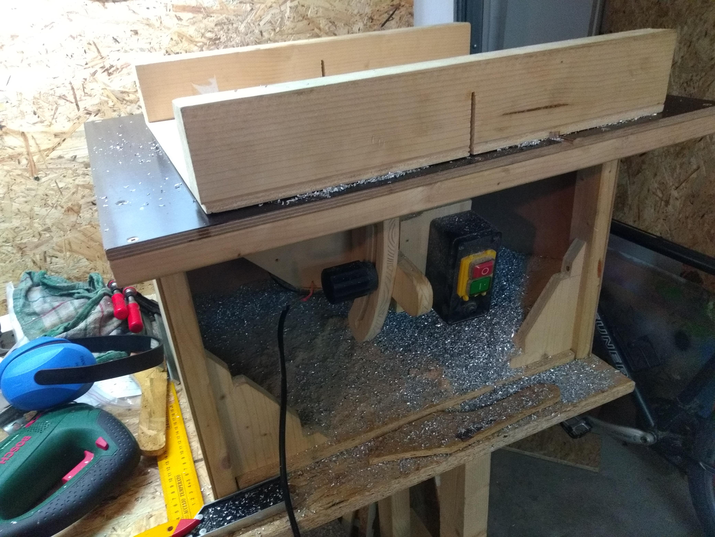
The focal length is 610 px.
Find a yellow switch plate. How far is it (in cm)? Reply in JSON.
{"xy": [465, 270], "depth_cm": 67.3}
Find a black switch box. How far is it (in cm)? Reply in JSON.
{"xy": [463, 255], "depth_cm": 66.4}
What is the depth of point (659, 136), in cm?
57.7
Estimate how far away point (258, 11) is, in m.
0.906
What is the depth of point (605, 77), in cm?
55.2
